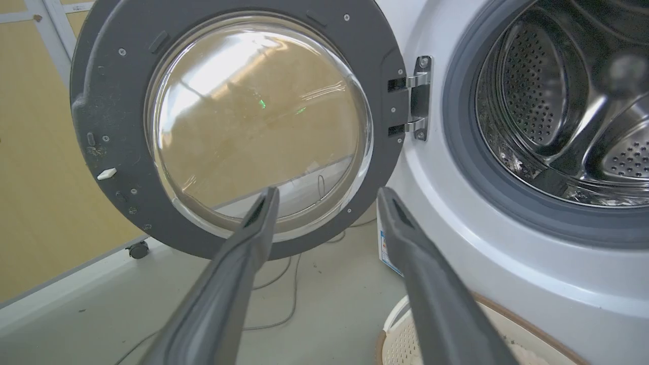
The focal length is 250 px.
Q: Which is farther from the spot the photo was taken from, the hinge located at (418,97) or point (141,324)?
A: Point (141,324).
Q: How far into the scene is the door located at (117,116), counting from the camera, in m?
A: 0.293 m.
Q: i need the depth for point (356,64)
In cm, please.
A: 35.2 cm.
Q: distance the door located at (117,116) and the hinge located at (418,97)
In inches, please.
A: 17.2 in.
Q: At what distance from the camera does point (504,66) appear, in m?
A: 0.640 m.
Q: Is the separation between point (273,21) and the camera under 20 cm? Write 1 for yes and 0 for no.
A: 0
